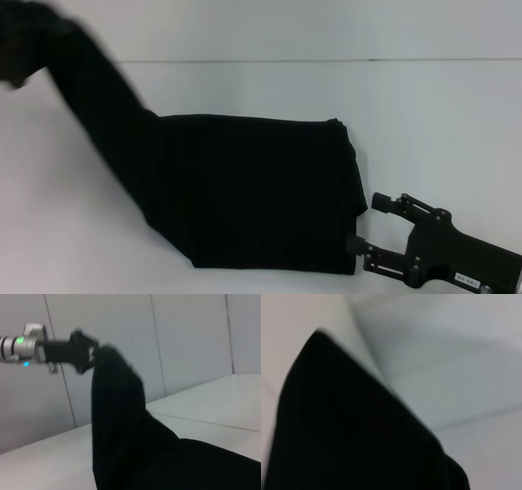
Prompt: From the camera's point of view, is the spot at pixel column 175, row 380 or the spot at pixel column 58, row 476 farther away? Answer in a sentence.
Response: Ranking the spot at pixel column 58, row 476 and the spot at pixel column 175, row 380 by depth, the farther comes out as the spot at pixel column 175, row 380.

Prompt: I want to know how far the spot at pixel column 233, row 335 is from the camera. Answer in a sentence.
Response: Seen from the camera, the spot at pixel column 233, row 335 lies at a depth of 118.0 cm.

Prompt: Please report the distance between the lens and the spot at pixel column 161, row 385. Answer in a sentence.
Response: The distance between the lens and the spot at pixel column 161, row 385 is 104.6 cm.

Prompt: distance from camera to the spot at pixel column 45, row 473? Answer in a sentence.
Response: The distance from the camera to the spot at pixel column 45, row 473 is 51.6 cm.

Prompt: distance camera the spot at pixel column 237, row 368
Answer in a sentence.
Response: The spot at pixel column 237, row 368 has a depth from the camera of 120.5 cm.

